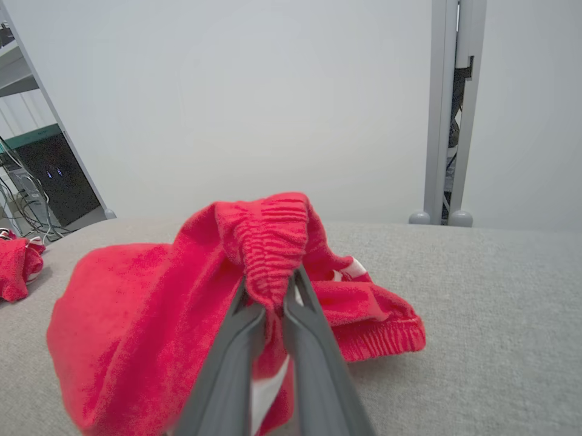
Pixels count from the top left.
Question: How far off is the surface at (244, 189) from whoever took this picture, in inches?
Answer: Its depth is about 26.7 in.

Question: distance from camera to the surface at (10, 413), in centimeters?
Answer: The surface at (10, 413) sits about 19.3 cm away.

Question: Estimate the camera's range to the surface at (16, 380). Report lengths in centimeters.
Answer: I'd estimate 21.7 cm.

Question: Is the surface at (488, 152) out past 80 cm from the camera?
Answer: no

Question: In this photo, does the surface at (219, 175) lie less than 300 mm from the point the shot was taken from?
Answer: no

